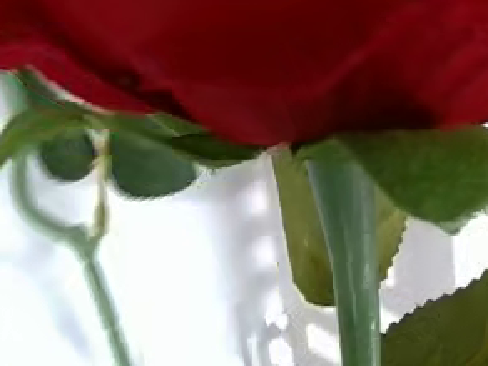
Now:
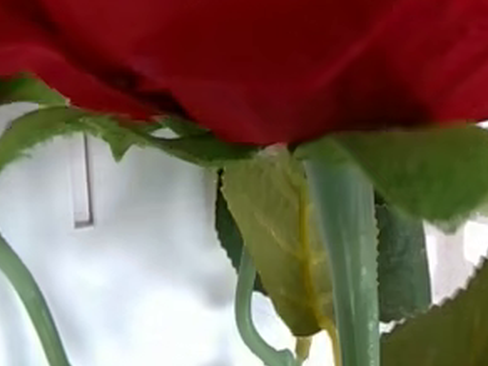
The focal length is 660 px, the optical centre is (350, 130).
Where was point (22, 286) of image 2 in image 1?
out of view
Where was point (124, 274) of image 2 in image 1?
out of view
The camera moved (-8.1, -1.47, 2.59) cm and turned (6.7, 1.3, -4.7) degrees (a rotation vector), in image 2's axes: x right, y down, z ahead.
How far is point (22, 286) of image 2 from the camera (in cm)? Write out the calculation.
Same point in image 1: out of view, so can't triangulate
Depth by eye ≈ 17.2 cm
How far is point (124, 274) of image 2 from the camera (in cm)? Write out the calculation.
Same point in image 1: out of view, so can't triangulate
Depth by eye ≈ 18.8 cm
